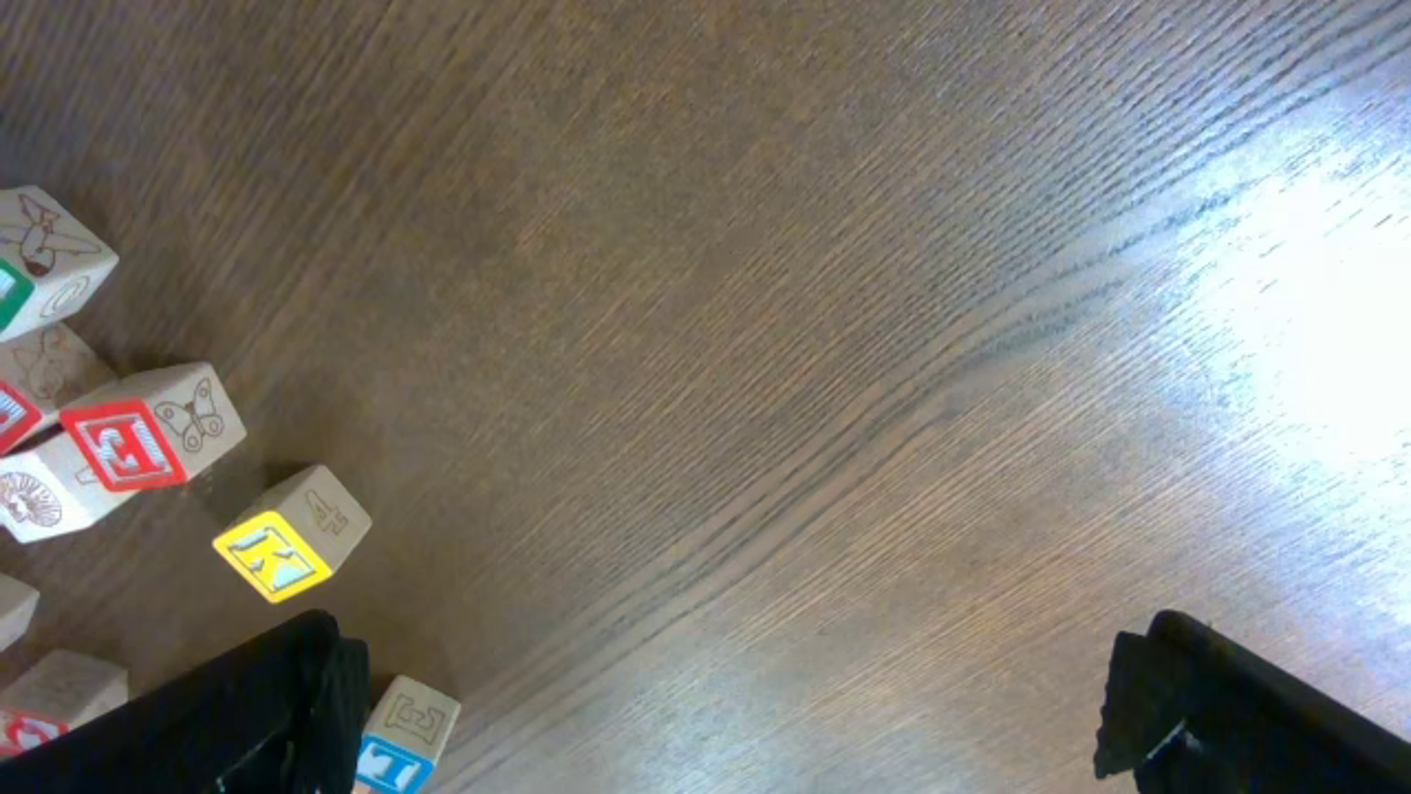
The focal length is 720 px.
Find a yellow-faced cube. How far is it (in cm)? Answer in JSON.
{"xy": [287, 548], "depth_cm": 23.5}
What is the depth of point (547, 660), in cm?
29.4
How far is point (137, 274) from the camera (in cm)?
22.9
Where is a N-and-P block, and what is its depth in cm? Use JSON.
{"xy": [155, 426], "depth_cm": 21.8}
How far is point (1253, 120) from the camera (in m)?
0.19
